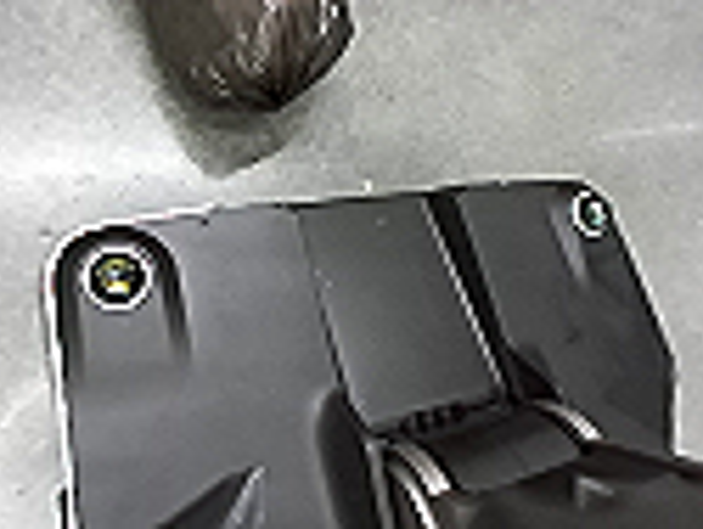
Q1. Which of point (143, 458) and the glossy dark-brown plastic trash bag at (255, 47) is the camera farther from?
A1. The glossy dark-brown plastic trash bag at (255, 47) is the more distant one.

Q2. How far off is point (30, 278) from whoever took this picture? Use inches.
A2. Around 26.2 in.

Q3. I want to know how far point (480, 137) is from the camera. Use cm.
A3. Its depth is about 100.5 cm.

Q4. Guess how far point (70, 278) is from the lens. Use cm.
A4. Close to 42.0 cm.

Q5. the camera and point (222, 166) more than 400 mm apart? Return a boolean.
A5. True

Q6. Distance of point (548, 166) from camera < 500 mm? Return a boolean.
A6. False

